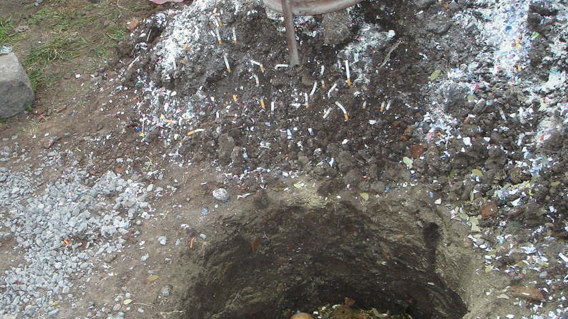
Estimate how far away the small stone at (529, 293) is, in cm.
301.7
